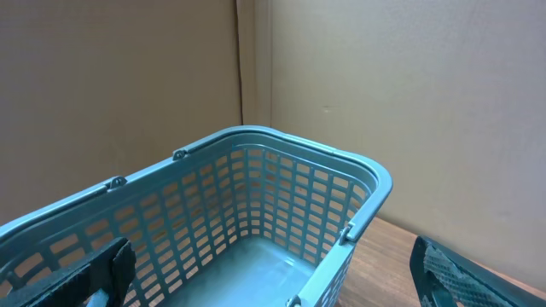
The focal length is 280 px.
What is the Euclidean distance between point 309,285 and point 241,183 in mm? 332 mm.
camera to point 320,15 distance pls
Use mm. 623 mm.
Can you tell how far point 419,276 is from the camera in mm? 90 mm.
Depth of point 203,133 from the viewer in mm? 689 mm.
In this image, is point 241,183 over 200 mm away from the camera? Yes.
